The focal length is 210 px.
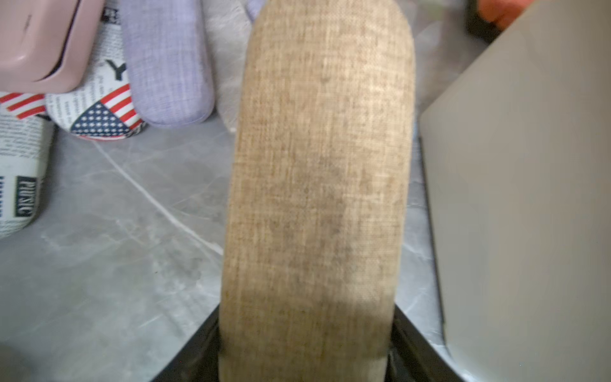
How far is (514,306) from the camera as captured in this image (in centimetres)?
14.8

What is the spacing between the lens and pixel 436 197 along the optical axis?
0.762 feet

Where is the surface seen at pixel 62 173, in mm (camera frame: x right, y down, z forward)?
(-197, -12, 174)

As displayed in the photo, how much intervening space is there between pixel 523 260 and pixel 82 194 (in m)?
0.33

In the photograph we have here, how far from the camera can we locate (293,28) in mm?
64

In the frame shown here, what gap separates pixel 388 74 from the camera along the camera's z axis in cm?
6.5

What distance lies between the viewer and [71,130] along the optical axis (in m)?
0.16

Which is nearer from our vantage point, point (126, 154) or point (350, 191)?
point (350, 191)

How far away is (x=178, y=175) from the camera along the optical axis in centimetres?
19.5

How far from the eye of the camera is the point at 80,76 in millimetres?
152

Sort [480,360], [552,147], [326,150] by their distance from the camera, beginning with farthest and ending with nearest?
[480,360] > [552,147] > [326,150]

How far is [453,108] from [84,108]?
320 mm

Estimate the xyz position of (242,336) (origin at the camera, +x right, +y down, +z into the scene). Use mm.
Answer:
(-20, 44, 68)

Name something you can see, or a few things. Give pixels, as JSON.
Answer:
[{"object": "tan woven glasses case", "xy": [317, 182]}]

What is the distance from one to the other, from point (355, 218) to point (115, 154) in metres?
0.22

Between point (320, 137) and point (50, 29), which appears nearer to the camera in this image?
point (320, 137)

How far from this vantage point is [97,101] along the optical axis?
163 millimetres

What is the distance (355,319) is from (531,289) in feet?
0.51
